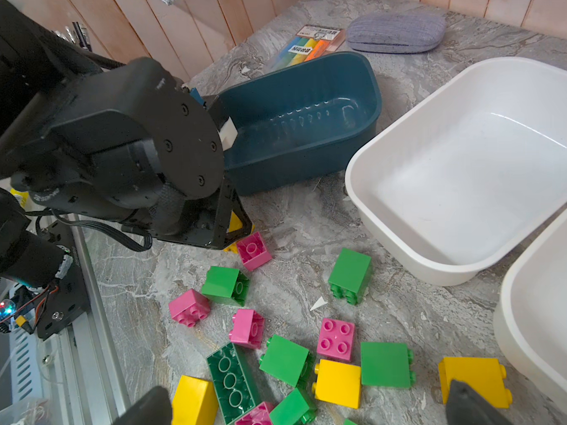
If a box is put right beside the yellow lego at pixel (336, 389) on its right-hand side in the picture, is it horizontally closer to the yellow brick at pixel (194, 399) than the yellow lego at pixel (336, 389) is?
No
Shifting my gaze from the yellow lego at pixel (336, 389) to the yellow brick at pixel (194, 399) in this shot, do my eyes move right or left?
Left
